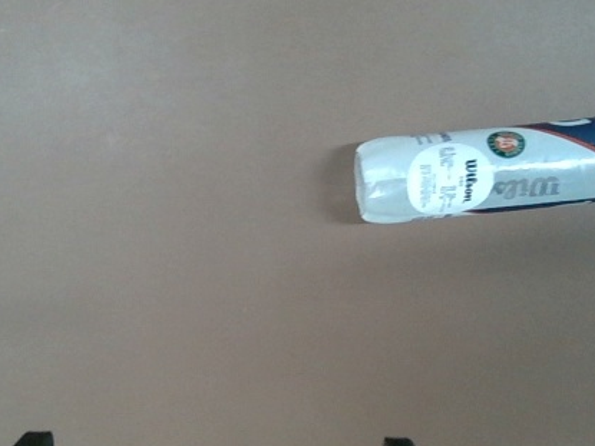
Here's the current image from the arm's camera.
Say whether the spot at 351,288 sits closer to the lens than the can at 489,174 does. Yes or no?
No

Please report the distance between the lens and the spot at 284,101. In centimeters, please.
Roughly 52.2 centimeters.

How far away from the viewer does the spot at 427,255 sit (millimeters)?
The camera is 555 millimeters from the spot at 427,255.

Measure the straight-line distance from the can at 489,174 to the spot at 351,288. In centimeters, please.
It comes to 17.3 centimeters.

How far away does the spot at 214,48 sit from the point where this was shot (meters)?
About 0.510 meters from the camera.

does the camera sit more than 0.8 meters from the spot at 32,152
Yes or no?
No

